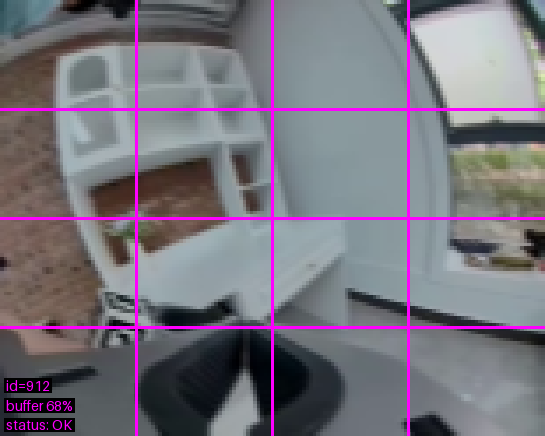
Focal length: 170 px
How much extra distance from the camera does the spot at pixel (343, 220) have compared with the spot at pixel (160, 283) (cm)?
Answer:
30
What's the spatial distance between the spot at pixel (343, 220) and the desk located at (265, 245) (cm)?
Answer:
40
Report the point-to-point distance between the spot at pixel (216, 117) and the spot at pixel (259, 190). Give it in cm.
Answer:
53
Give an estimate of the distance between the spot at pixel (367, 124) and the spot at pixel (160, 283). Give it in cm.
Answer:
125
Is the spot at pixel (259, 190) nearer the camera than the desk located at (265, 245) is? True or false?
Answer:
False.
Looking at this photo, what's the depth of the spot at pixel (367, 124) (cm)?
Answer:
83
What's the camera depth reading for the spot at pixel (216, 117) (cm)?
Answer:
77
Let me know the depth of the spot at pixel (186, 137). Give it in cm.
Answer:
87
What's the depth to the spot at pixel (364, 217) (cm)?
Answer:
101
